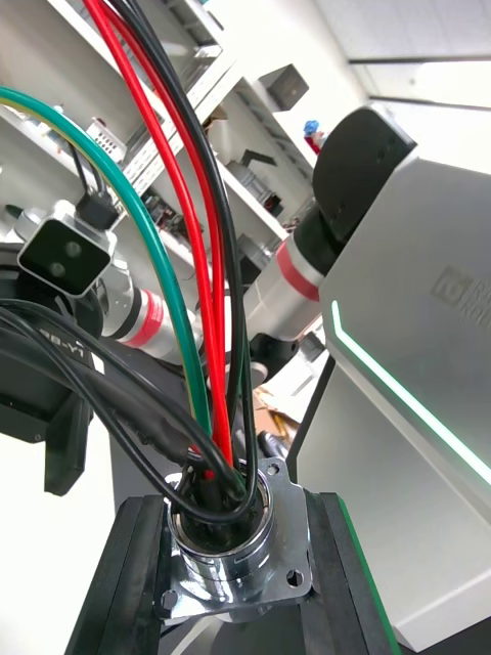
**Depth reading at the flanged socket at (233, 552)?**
8.9 cm

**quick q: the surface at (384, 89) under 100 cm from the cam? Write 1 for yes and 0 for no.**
0

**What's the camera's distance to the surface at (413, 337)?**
20.2 cm

